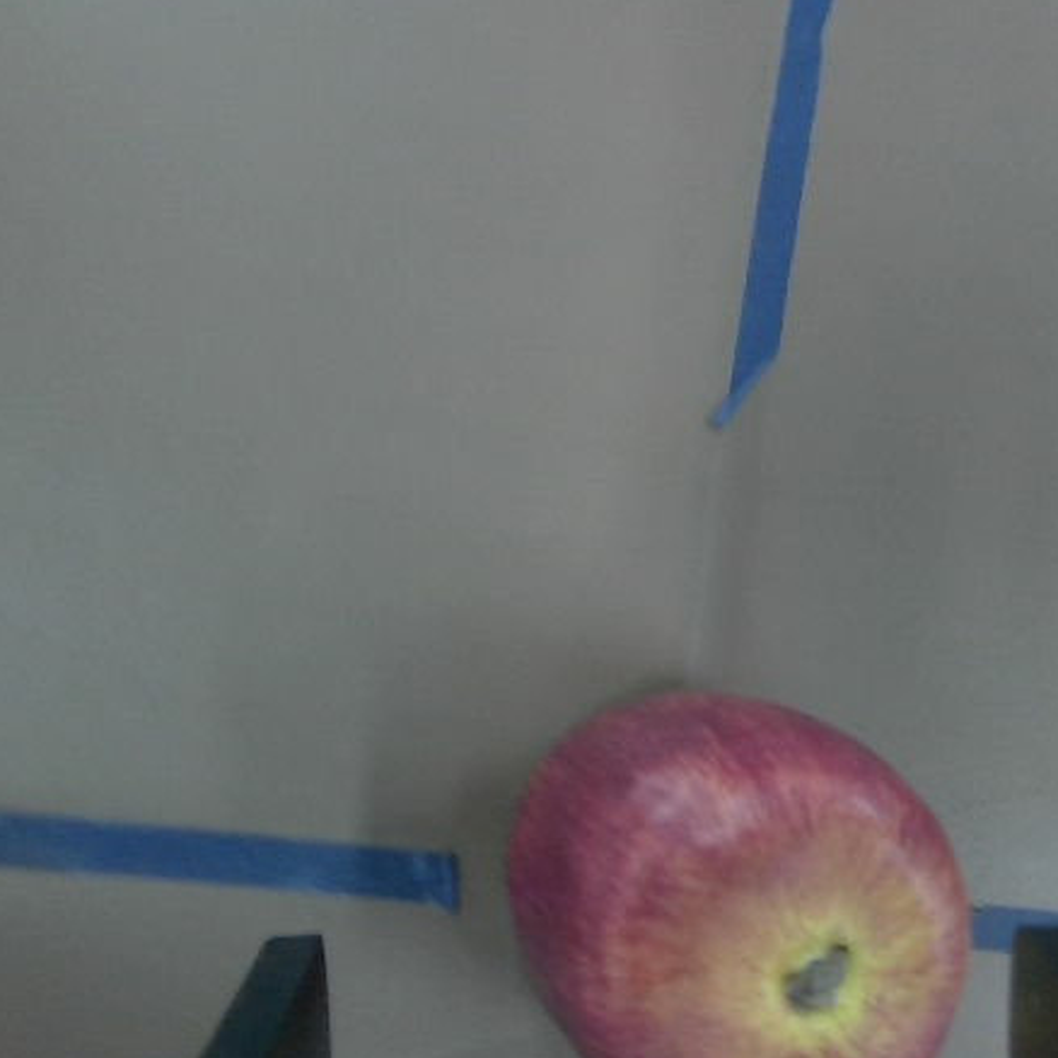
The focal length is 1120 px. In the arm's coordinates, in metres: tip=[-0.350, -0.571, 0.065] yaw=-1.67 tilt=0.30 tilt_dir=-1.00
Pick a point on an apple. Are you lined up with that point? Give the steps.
Apple: pixel (737, 911)
Where the gripper would land: (636, 931)
Gap right in the picture ≈ 0.015 m
Gap up in the picture ≈ 0.002 m
Picture right, in the arm's axes = (cos(yaw), sin(yaw)) = (cos(-1.67), sin(-1.67)) = (-0.099, -0.995)
Picture up, in the arm's axes = (-sin(yaw), cos(yaw)) = (0.995, -0.099)
Move = gap right × picture right + gap up × picture up = 0.015 × (-0.099, -0.995) + 0.002 × (0.995, -0.099) = (0.001, -0.015) m
Goal = tip + move = (-0.350, -0.571) + (0.001, -0.015) = (-0.349, -0.586) m
Length of the move = √(0.001² + (-0.015)²) = 0.015 m
Lined up (within 0.02 m)? 0.015 < 0.02, so yes
